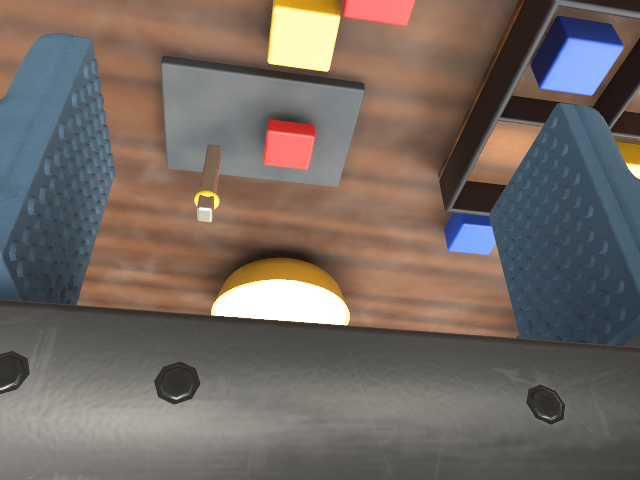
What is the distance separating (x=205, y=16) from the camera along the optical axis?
0.361 meters

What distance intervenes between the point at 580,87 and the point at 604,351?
0.338 m

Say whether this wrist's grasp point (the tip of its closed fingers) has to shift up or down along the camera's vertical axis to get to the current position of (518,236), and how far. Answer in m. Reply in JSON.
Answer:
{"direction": "down", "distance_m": 0.022}

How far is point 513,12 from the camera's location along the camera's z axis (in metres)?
0.358

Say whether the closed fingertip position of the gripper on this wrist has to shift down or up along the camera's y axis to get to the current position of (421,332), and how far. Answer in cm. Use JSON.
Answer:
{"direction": "down", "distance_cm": 3.4}

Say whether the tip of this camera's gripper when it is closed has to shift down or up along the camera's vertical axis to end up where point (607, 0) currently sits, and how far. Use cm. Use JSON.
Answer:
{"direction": "up", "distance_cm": 11.1}

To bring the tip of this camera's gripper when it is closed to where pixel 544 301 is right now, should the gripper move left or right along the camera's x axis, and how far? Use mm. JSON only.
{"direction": "right", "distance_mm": 46}

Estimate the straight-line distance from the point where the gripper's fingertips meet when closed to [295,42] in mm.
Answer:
239

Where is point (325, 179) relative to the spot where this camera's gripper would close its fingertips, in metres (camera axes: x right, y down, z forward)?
(0.004, -0.027, 0.335)

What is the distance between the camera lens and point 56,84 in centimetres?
9.8

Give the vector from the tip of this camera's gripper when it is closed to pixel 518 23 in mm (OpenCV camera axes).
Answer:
(122, -110, 220)

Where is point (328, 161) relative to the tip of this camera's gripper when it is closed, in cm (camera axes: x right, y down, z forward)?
(0.6, -3.9, 31.9)

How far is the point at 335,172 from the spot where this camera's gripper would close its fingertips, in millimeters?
330

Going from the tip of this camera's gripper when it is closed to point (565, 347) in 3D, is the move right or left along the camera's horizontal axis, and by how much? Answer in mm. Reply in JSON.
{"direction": "right", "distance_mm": 31}

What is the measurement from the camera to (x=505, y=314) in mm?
656

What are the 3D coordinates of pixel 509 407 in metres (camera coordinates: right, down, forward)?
(0.022, 0.020, 0.067)

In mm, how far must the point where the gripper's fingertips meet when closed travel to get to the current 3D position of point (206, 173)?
257

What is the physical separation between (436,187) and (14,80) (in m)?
0.419

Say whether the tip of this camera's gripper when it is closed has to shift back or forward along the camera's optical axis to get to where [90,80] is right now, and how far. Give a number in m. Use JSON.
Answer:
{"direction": "back", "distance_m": 0.020}

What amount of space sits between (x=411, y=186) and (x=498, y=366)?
1.391ft
